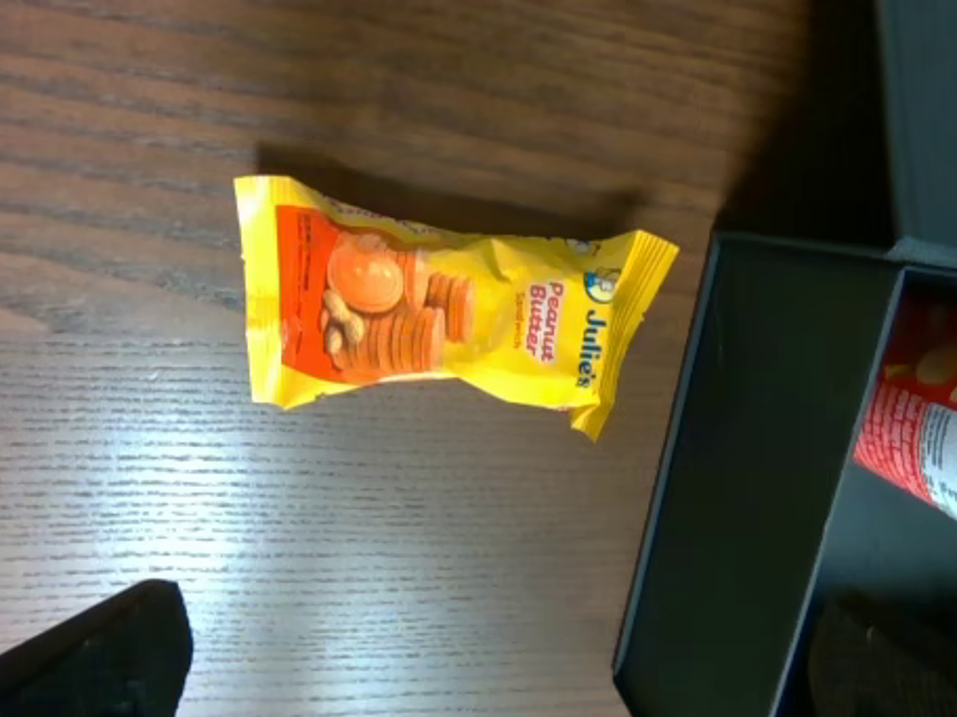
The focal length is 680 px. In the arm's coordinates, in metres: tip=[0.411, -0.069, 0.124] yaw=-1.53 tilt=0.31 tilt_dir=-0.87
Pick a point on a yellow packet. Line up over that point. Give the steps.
Yellow packet: at (391, 300)
Where the gripper would land: (389, 374)
Error right in the picture ≈ -0.001 m
Error up in the picture ≈ 0.029 m
Picture right, in the arm's axes = (cos(yaw), sin(yaw)) = (cos(-1.53), sin(-1.53)) = (0.041, -0.999)
Picture up, in the arm's axes = (-sin(yaw), cos(yaw)) = (0.999, 0.041)
Move = error right × picture right + error up × picture up = -0.001 × (0.041, -0.999) + 0.029 × (0.999, 0.041) = (0.029, 0.002) m
Target = tip + move = (0.411, -0.069) + (0.029, 0.002) = (0.440, -0.067) m
Length of the move = √(0.029² + 0.002²) = 0.029 m
Lined up before moving (within 0.02 m)? 0.029 ≥ 0.02, so no
